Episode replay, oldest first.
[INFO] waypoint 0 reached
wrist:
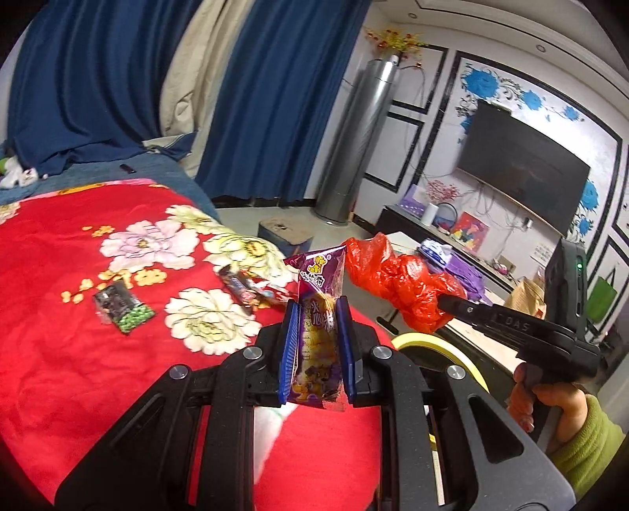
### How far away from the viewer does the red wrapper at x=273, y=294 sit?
It's roughly 0.32 m from the lens.

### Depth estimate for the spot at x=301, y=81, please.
About 1.70 m.

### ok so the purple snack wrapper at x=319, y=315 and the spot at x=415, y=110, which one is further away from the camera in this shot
The spot at x=415, y=110.

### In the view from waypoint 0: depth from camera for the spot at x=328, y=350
0.11 m, roughly.

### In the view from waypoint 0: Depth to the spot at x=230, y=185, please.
1.86 m from the camera.

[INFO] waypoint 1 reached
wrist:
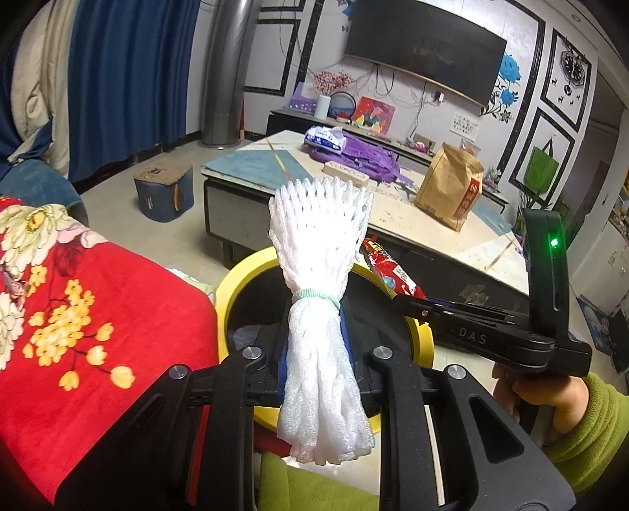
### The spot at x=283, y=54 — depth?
The camera is 1.66 m from the spot at x=283, y=54.

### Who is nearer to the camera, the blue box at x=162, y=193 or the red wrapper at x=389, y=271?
The red wrapper.

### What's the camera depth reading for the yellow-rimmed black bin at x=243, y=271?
About 0.30 m from the camera.

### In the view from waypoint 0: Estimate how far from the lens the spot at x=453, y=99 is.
Maybe 1.76 m.

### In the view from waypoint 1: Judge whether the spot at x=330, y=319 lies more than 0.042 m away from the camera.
Yes.

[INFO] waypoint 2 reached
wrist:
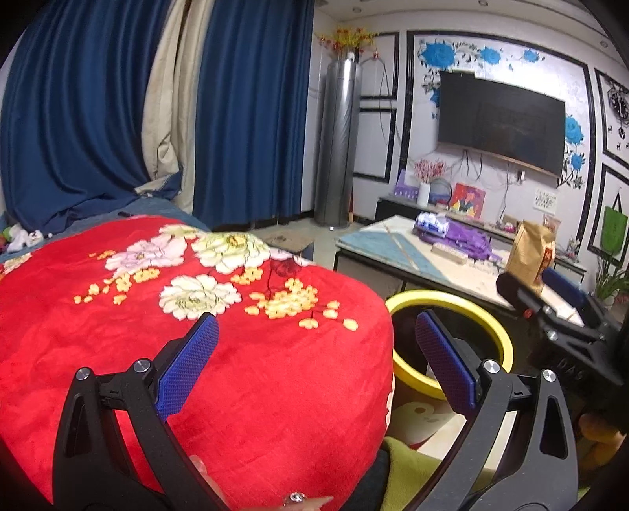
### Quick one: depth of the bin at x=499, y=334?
It's about 0.35 m away.

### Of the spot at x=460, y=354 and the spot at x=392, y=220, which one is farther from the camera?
The spot at x=392, y=220 is the farther one.

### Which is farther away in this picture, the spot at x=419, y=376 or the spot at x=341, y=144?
The spot at x=341, y=144 sits farther back.

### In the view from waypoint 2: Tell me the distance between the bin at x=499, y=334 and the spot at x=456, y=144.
~2.01 m

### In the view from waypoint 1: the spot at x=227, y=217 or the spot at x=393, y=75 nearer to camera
The spot at x=227, y=217 is in front.

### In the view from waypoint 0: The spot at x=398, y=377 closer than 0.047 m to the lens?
No.

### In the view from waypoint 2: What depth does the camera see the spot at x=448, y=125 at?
The depth is 1.74 m.

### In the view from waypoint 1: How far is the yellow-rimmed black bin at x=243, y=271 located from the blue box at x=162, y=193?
Around 0.99 m, point to point.

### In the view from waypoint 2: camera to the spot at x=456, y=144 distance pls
Roughly 1.75 m from the viewpoint.

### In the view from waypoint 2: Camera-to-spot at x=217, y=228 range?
Around 2.02 m.

